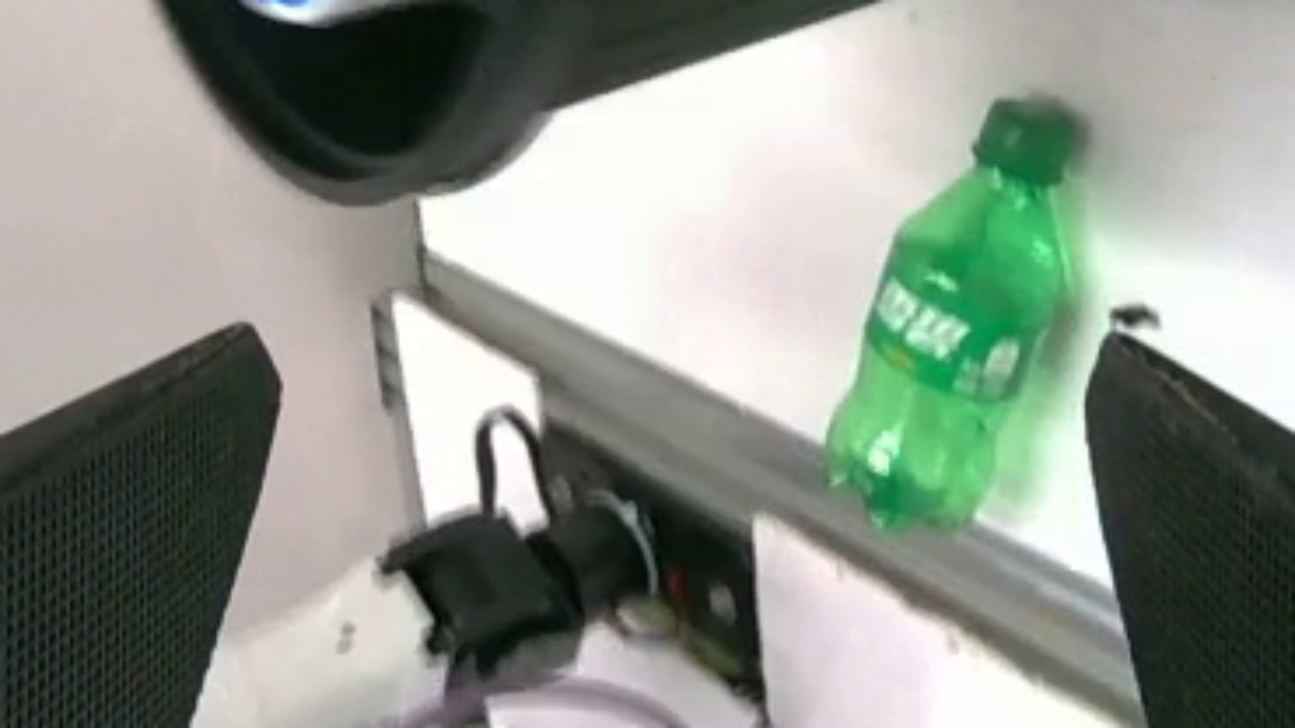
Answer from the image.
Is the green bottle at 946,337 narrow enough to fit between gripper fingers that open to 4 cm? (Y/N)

N

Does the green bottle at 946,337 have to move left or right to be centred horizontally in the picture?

left

